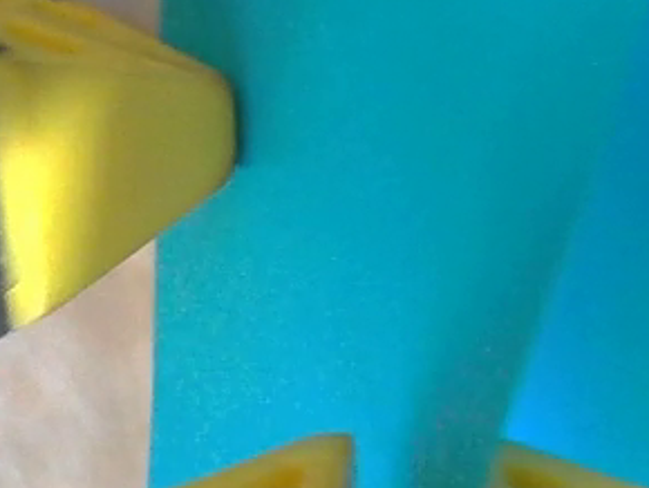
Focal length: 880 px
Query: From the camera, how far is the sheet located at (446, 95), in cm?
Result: about 10.3 cm
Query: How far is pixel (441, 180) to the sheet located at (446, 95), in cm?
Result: about 1.1 cm
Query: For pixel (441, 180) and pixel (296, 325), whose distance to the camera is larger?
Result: pixel (296, 325)
